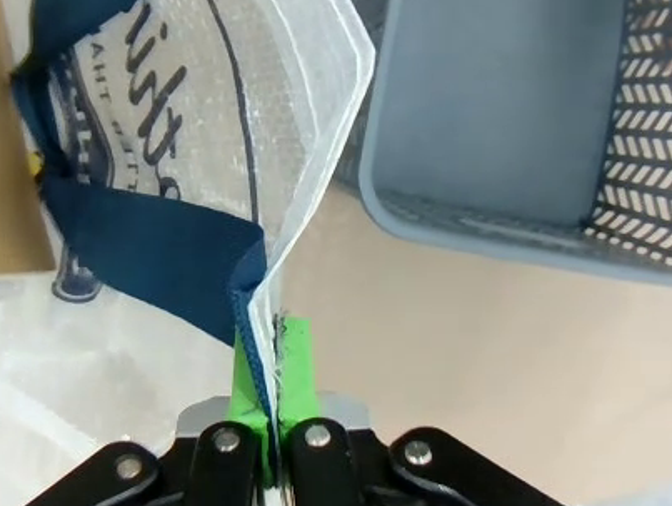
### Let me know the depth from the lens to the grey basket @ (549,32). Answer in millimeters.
372 millimeters

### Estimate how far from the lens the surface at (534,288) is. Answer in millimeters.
402 millimeters

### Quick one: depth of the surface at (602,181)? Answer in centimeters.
39.9 centimeters

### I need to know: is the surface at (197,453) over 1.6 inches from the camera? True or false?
true

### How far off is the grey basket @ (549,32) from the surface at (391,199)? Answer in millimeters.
162 millimeters

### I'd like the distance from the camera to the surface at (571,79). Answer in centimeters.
38.3 centimeters

